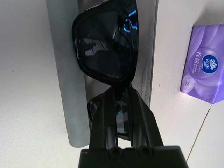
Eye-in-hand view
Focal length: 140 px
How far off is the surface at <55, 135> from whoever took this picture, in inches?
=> Approx. 6.1 in
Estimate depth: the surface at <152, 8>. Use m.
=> Approx. 0.163 m
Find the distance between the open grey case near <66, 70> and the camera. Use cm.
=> Approx. 11.4 cm
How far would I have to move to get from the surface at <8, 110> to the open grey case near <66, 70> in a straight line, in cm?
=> Approx. 7.0 cm
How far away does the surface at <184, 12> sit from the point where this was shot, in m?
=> Approx. 0.192 m
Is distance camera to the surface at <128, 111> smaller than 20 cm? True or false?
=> True
